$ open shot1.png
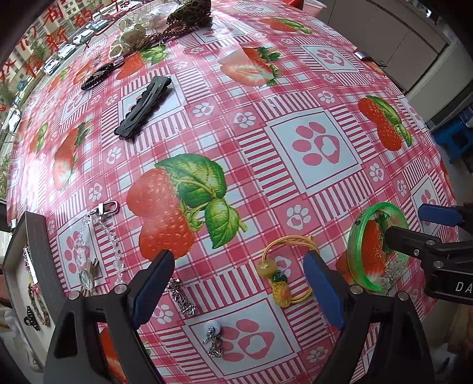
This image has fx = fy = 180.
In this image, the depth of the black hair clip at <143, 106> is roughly fifteen centimetres.
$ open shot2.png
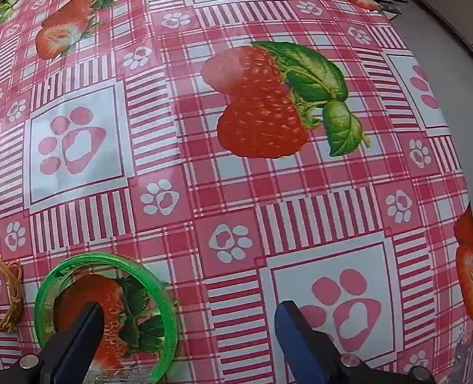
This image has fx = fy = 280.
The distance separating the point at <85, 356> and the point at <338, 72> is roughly twenty centimetres.
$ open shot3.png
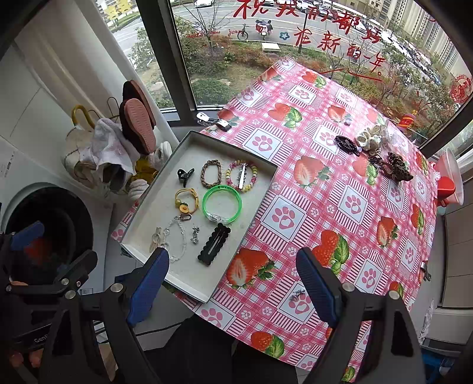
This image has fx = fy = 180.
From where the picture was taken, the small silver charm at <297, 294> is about thirty-one centimetres away.
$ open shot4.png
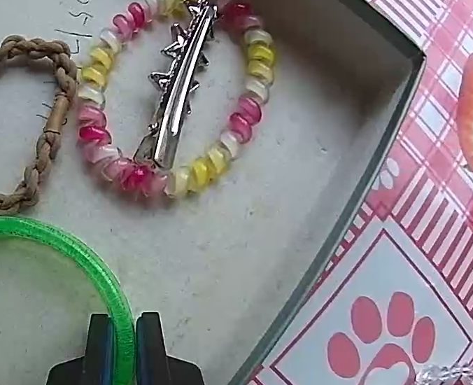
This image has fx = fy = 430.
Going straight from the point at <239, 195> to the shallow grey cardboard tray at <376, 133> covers five centimetres.
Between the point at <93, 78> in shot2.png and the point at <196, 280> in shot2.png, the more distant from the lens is the point at <93, 78> in shot2.png.
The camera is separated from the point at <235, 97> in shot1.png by sixteen centimetres.
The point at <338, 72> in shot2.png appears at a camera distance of fifteen centimetres.
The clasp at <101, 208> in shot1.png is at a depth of thirteen centimetres.
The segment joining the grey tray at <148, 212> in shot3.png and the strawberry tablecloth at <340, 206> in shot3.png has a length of forty-two centimetres.
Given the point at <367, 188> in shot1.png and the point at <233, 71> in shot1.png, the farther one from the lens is the point at <233, 71> in shot1.png.
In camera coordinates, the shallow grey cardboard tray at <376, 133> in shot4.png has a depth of thirteen centimetres.
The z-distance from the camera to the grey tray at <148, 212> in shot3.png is thirty-six centimetres.
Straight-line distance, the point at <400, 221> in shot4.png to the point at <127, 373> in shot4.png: eleven centimetres.
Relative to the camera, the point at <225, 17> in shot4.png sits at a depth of fourteen centimetres.
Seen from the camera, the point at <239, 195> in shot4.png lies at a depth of fourteen centimetres.
